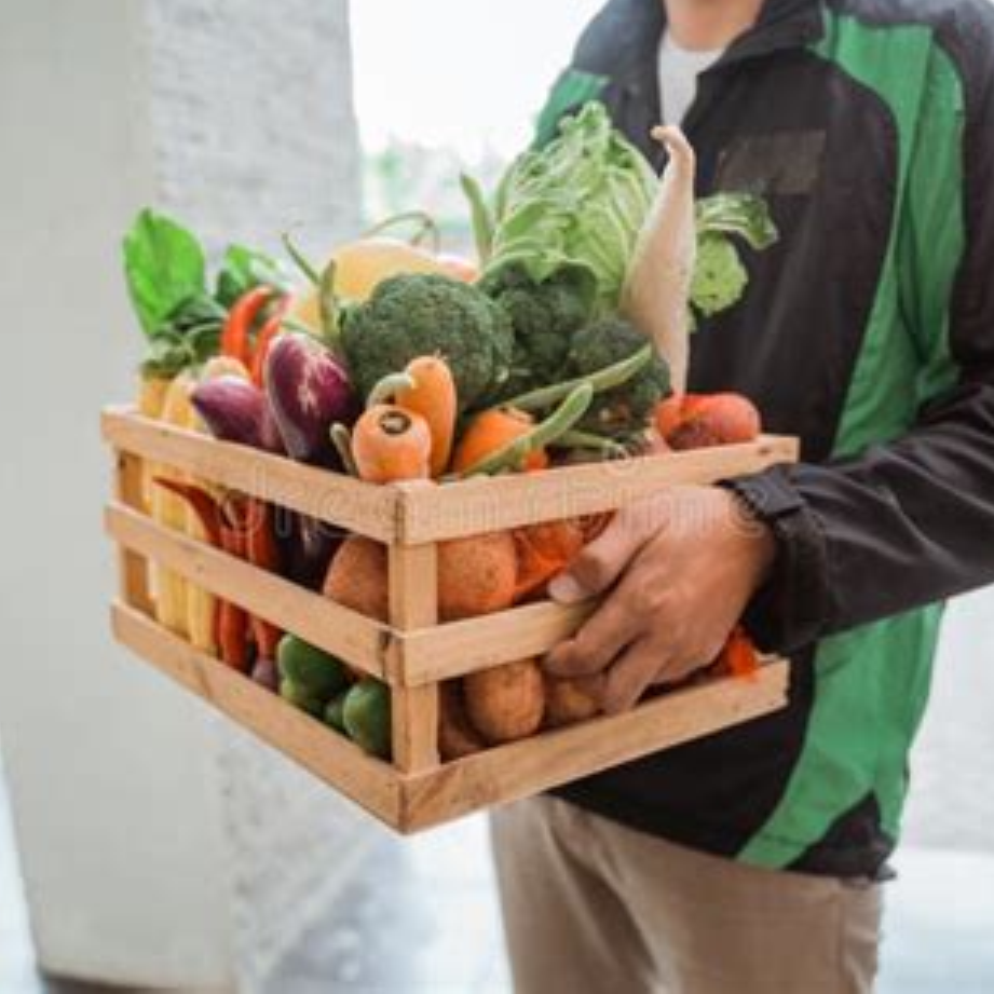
How far is it from the jacket sleeve at (992, 403) over to the broccoli floret at (429, 335)? Use cm. No need to be exact.
Answer: approximately 48 cm
Does the width of the broccoli floret at (429, 335) exceed 26 cm? Reply YES or NO.
Answer: NO
Before I go further, how long is the wooden crate? Use cm. No need to be exact.
Answer: approximately 44 cm
How far does the camera sit from the jacket sleeve at (992, 403)? Use cm. No need to be exact.
Answer: approximately 130 cm
